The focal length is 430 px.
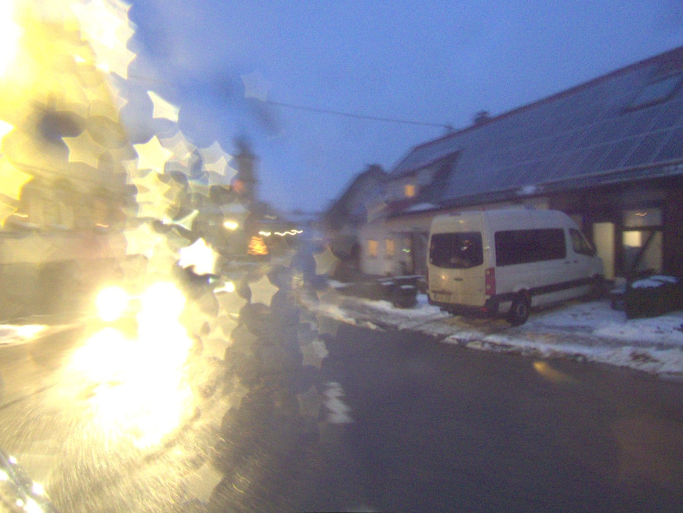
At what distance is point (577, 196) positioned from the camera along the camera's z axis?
15289mm

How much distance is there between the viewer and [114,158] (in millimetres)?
17418

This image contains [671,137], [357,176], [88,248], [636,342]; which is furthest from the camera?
[357,176]

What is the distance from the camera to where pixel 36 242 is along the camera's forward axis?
1282cm

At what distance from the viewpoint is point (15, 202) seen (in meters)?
12.0

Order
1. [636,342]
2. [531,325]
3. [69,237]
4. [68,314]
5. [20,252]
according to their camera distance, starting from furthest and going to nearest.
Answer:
1. [69,237]
2. [68,314]
3. [20,252]
4. [531,325]
5. [636,342]

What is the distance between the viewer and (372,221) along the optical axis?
2646 cm

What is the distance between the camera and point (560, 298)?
10.6 m

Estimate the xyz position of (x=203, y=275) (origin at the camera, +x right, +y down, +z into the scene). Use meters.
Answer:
(-10.18, 1.35, 31.61)

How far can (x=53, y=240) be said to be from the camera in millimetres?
13603

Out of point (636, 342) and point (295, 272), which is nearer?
point (636, 342)

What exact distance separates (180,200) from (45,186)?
31.9 meters

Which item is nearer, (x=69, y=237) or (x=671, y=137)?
(x=671, y=137)

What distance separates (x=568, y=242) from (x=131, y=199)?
17097 millimetres

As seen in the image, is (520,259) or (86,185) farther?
(86,185)

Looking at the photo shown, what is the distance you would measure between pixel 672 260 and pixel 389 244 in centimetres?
1528

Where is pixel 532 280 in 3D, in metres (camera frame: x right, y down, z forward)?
(4.46, 0.54, 9.87)

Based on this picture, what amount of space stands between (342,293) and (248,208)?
6419 centimetres

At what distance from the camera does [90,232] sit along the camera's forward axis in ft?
51.1

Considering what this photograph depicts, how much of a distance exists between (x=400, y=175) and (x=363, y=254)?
6.37 meters

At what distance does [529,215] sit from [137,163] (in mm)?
16419

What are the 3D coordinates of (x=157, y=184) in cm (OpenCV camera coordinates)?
(-1925, -728, 4488)

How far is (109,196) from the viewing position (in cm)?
1695
